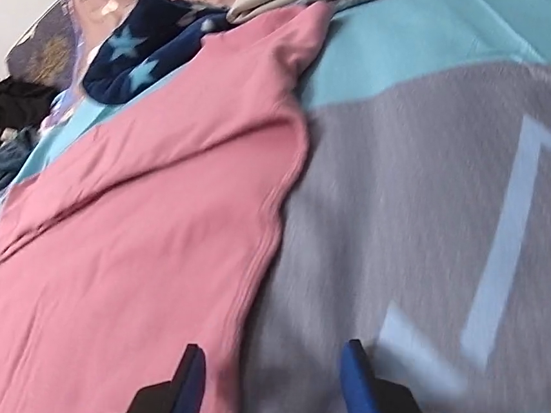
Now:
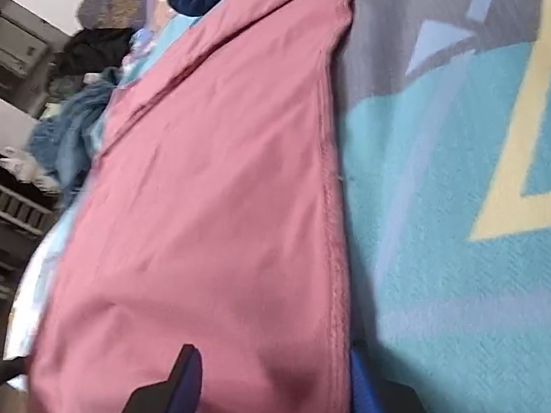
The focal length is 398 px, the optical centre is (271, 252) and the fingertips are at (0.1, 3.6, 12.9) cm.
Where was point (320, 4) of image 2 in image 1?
[239, 190]
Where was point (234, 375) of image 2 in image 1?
out of view
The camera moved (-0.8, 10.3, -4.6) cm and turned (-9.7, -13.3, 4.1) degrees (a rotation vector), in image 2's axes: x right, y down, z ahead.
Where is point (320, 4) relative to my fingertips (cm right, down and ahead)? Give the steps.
Same point in image 1: (239, 190)
Lens distortion: too large to triangulate
Depth by eye ≈ 22.7 cm
Right of the camera ≈ 3.3 cm
Down from the camera ≈ -16.5 cm
Offset = (right, down, depth) − fingertips = (3.3, -16.5, 22.7) − (0.1, 3.6, 12.9) = (3.2, -20.1, 9.8) cm
Between the fingers? no
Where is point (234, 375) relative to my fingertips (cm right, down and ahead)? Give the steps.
Same point in image 1: out of view, so can't triangulate
Depth by eye ≈ 13.6 cm
Right of the camera ≈ -1.3 cm
Down from the camera ≈ 4.4 cm
Offset = (right, down, depth) − fingertips = (-1.3, 4.4, 13.6) − (0.1, 3.6, 12.9) = (-1.4, 0.8, 0.7) cm
Between the fingers? yes
